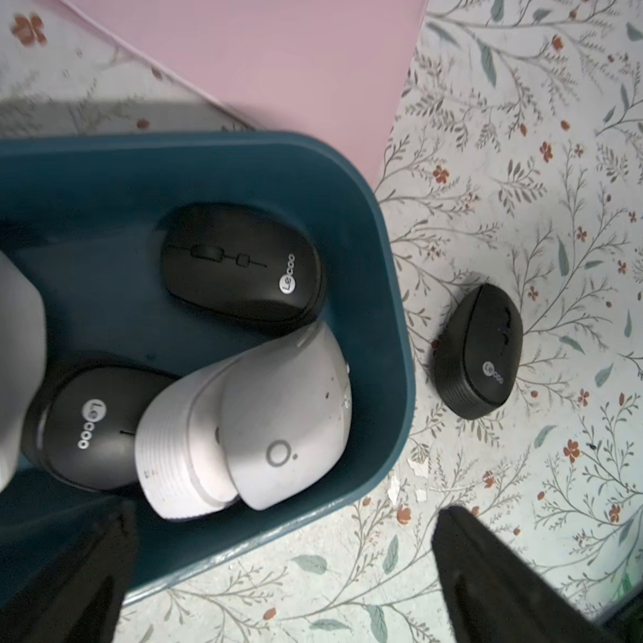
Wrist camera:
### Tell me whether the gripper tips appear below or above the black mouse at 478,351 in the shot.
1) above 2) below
2)

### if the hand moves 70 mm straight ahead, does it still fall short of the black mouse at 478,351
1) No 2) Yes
2)

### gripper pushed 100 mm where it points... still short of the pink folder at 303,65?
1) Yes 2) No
1)

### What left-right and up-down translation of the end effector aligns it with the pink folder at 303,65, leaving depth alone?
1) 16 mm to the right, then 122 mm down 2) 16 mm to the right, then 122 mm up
2)

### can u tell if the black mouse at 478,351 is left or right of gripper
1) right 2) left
1)

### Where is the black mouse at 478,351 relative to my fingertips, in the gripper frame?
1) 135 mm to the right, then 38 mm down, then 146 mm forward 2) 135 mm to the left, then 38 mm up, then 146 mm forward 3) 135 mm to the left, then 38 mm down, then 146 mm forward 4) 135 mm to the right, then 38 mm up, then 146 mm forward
1)

